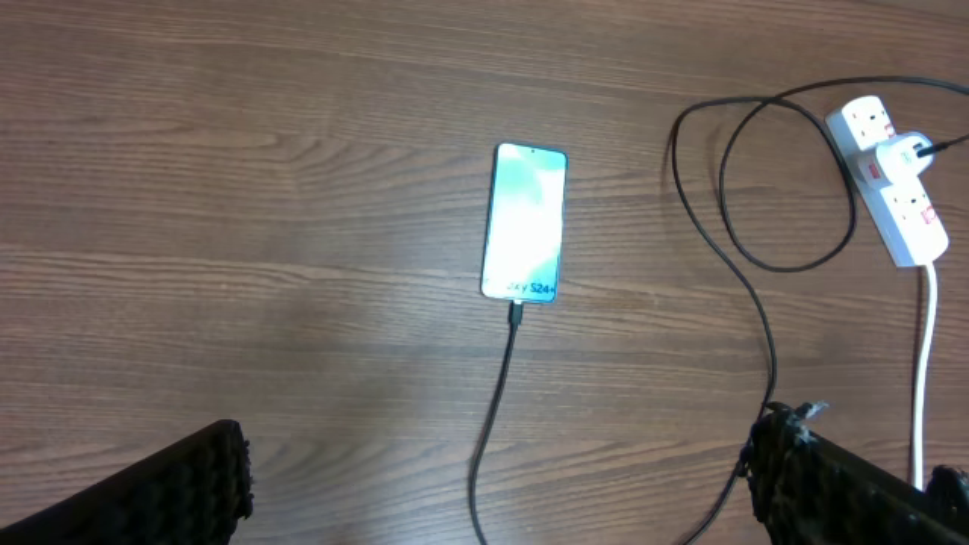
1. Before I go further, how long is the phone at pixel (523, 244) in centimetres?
16
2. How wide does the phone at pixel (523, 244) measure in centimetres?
7
